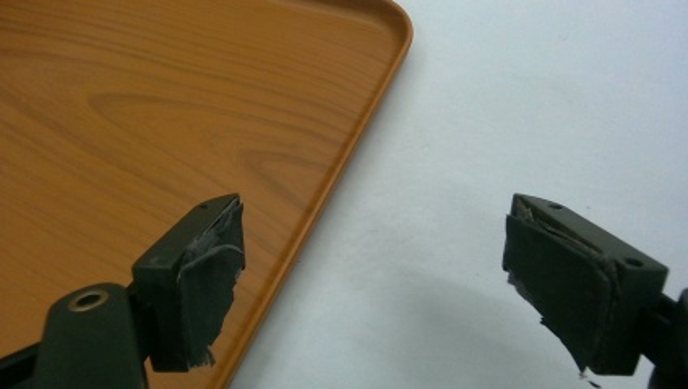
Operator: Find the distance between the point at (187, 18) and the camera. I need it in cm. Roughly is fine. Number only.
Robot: 22
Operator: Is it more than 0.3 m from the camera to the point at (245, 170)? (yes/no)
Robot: no
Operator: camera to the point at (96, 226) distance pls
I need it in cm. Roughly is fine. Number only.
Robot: 16
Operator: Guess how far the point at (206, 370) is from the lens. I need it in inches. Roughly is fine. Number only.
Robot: 5
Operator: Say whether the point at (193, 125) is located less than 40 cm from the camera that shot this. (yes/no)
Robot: yes
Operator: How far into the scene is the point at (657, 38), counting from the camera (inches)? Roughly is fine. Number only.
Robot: 8
